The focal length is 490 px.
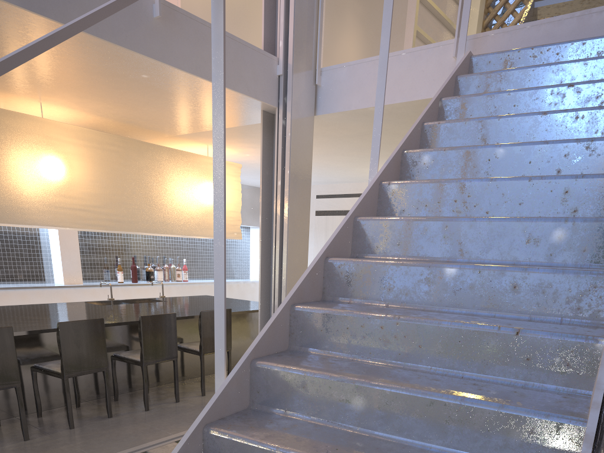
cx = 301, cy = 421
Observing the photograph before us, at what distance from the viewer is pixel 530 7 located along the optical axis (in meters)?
1.99

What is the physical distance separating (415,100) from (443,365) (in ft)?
4.76

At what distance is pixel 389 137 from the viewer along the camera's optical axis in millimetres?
2318

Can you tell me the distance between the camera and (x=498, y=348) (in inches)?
29.4

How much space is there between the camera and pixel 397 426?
0.73m

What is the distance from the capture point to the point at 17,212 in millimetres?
1997

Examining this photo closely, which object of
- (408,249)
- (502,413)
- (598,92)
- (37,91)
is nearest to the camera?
(502,413)

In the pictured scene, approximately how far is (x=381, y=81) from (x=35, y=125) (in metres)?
1.59

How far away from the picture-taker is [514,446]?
65 centimetres

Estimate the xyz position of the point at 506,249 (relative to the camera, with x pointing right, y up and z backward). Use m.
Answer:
(0.39, 0.33, -0.93)

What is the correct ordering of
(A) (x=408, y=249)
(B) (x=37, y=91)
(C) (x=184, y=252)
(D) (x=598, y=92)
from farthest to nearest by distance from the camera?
(C) (x=184, y=252)
(B) (x=37, y=91)
(D) (x=598, y=92)
(A) (x=408, y=249)

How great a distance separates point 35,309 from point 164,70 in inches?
51.3

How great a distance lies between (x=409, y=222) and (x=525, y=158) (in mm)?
334

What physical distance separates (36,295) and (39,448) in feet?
5.70

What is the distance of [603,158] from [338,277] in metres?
0.61

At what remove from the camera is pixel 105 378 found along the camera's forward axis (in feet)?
6.49

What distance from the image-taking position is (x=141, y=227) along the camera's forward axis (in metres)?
2.45

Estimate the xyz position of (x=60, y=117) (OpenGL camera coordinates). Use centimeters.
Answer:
(-110, 139, -222)

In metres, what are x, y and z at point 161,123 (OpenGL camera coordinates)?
(-0.65, 1.38, -2.25)

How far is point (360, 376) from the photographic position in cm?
76

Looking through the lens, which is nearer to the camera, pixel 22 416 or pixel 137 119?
pixel 22 416

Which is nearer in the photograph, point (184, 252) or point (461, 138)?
point (461, 138)

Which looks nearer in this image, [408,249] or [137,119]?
[408,249]
